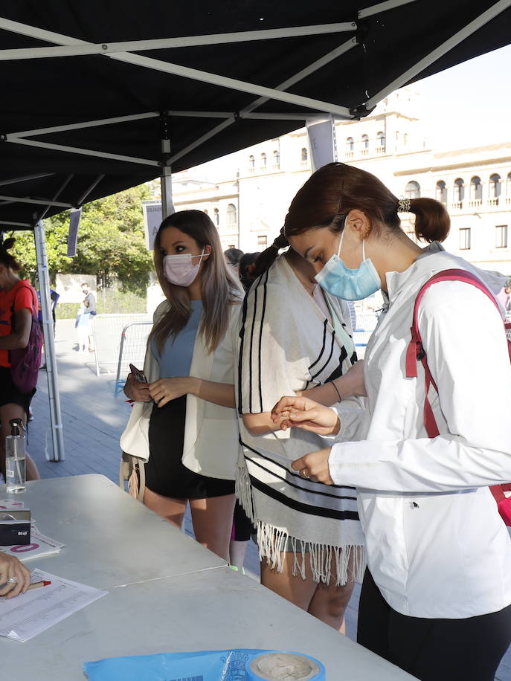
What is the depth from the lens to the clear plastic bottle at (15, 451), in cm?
248.4
